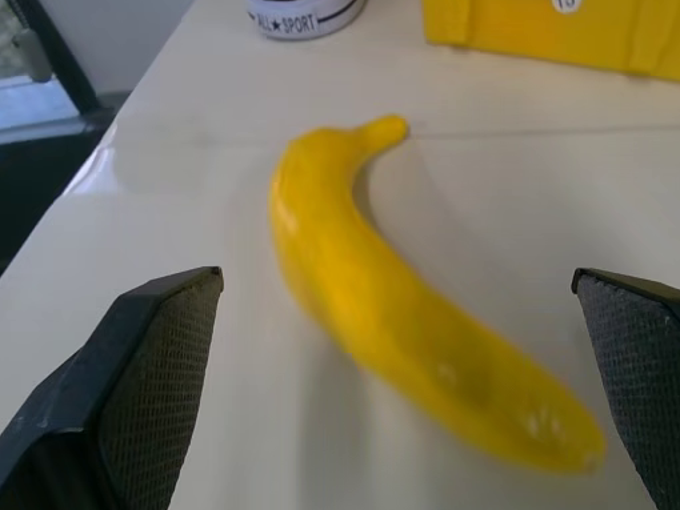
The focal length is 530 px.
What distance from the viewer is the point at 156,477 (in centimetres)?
7.1

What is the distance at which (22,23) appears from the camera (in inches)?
34.09

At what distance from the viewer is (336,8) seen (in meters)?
0.291

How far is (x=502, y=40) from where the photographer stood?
255 mm

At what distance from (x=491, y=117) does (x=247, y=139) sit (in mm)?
110

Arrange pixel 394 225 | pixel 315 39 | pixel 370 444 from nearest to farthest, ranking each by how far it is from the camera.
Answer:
pixel 370 444, pixel 394 225, pixel 315 39

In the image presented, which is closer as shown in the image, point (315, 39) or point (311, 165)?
point (311, 165)

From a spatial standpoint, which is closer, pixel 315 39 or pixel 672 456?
pixel 672 456

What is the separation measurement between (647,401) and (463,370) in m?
0.059

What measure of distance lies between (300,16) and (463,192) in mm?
165

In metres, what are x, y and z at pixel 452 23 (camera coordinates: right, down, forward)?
(0.057, -0.117, 0.261)

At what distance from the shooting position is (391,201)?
7.75 inches

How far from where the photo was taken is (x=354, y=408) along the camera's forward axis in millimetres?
142

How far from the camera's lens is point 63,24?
87.5 cm

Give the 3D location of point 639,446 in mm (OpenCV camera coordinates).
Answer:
(46, 30, 80)

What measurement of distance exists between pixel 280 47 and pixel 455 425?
0.244 m

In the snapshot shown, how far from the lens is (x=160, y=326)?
0.242 feet

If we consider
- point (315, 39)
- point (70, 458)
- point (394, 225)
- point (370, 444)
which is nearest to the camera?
point (70, 458)

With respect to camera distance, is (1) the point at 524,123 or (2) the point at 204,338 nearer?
(2) the point at 204,338

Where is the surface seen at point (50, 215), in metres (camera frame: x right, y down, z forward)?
(-0.128, -0.018, 0.232)

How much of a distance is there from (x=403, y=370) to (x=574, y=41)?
0.185 metres

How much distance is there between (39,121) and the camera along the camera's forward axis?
2.987ft

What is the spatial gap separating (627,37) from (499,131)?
0.240ft
